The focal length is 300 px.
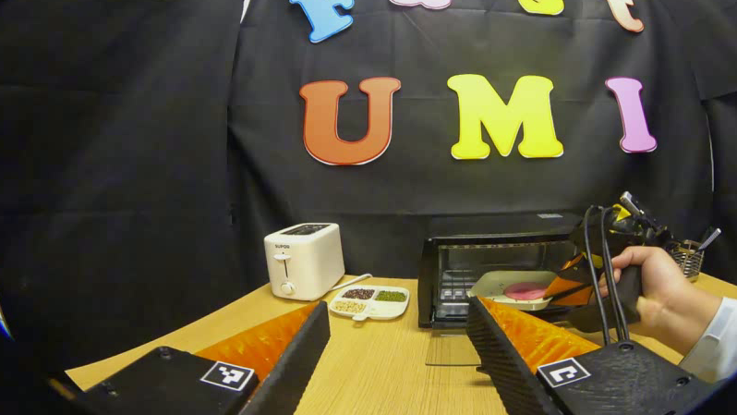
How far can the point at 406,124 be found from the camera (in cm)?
76.3

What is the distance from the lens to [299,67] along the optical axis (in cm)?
81.0

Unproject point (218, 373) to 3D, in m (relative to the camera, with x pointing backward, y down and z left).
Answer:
(-0.069, 0.060, 0.048)

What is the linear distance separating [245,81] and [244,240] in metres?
0.563

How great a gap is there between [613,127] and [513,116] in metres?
0.329

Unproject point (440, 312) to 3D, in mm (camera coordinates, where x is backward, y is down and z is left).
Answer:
(-442, 196, -111)

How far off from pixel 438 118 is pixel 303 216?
0.488m

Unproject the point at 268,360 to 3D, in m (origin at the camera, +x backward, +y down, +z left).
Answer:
(-0.092, 0.065, 0.038)

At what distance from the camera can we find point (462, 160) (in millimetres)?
736

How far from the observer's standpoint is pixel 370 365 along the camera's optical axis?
360mm

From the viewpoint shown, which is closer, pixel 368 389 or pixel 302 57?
pixel 368 389

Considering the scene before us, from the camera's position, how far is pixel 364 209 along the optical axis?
2.616ft

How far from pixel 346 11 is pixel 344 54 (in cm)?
19.2

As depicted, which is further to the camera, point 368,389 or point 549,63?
point 549,63

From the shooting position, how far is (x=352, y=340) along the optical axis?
432 mm

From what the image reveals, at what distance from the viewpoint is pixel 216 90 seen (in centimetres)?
73.9

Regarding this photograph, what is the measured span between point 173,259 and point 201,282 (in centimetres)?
11.9

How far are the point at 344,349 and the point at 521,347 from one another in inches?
14.77

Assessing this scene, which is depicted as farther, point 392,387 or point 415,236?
point 415,236

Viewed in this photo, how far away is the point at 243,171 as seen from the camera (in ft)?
2.782

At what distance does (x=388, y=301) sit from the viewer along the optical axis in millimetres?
544
